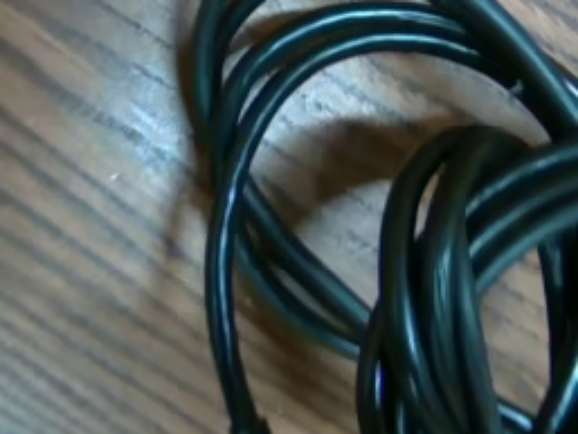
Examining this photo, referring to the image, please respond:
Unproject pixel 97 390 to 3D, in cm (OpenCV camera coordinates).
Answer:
(-3.9, 3.5, 14.3)

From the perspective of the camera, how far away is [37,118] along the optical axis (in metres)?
0.13

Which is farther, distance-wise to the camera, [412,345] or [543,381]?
[543,381]

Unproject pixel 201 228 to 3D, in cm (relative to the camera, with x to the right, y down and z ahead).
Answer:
(-1.8, 0.2, 14.6)

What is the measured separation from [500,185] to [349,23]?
0.148ft

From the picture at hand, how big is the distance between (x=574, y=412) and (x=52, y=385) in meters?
0.10

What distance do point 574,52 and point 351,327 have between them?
76 millimetres

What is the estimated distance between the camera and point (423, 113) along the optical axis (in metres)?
0.16

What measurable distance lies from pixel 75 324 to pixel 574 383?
3.60 inches

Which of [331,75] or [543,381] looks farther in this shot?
[543,381]

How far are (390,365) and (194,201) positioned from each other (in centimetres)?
5.0

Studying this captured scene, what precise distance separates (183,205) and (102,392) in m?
0.04

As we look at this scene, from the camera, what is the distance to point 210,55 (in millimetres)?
139

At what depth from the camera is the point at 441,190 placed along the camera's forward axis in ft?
0.40

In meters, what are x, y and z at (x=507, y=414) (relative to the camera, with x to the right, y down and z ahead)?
(0.047, 0.044, 0.169)

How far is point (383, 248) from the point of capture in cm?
12.1

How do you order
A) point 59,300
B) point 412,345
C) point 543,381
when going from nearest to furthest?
point 412,345 → point 59,300 → point 543,381

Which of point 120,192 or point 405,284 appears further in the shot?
point 120,192

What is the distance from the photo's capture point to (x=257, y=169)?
148mm

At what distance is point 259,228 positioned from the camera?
14.6 centimetres

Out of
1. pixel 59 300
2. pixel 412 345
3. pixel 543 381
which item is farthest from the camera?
pixel 543 381

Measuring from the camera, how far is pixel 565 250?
138mm

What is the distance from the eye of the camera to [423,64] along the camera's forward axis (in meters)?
0.16
